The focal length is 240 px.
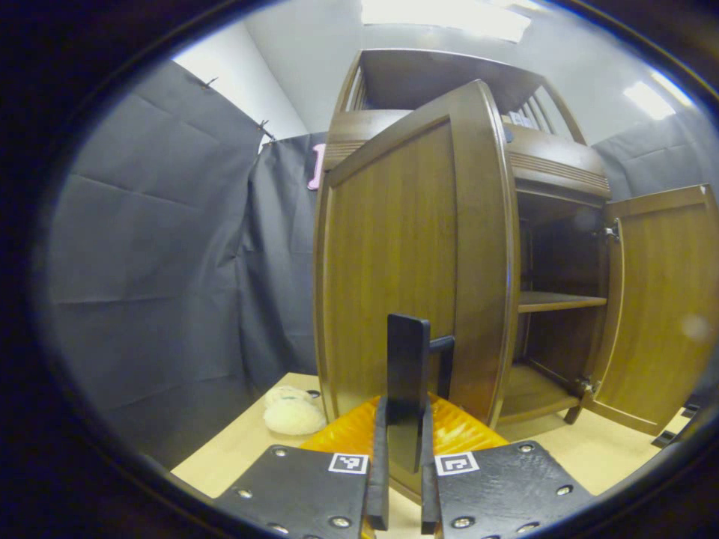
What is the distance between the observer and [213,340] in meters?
0.930

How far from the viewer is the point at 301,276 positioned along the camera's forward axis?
1.252 meters

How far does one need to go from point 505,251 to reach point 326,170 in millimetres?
365

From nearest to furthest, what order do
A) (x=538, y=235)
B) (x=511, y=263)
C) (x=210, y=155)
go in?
(x=511, y=263)
(x=538, y=235)
(x=210, y=155)

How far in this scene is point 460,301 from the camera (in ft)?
0.562

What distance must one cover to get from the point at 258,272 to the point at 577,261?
1362 mm

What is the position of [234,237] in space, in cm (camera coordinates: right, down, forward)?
(-68.5, -19.4, 117.4)

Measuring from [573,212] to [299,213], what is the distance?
1.286 m

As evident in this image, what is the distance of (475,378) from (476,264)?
99 mm

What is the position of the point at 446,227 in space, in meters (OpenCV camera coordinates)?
(0.072, -0.040, 0.187)

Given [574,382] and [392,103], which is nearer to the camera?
[574,382]

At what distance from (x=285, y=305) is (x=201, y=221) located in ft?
2.150

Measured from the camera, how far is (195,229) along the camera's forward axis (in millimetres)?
923

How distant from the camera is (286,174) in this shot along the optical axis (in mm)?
1367

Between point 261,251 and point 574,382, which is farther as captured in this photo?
point 261,251

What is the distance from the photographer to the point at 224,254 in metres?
1.096

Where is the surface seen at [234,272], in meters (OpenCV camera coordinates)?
(-0.664, 0.013, 1.142)

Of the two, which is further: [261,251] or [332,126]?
[261,251]

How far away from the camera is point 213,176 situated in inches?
40.07

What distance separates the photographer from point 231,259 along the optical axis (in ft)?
3.736

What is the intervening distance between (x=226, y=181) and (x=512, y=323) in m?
1.435

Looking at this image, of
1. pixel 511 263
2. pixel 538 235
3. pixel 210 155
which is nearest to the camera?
pixel 511 263

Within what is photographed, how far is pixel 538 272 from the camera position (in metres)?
0.661
